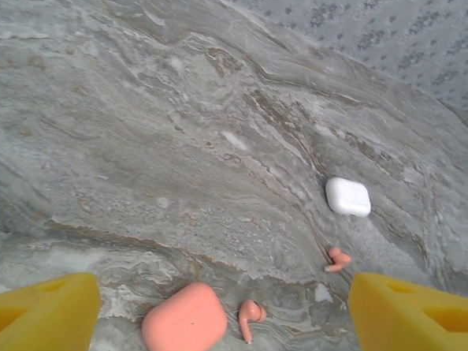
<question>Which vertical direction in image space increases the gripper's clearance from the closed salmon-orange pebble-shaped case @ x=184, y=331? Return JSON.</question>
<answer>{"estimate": "up"}</answer>
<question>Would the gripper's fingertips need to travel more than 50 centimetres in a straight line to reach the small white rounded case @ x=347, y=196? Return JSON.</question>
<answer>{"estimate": false}</answer>
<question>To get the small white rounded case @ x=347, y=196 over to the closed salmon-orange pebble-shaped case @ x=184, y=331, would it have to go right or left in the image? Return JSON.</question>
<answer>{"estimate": "left"}</answer>
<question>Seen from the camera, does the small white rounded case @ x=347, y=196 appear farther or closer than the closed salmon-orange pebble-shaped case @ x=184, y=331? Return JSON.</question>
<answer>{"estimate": "farther"}</answer>
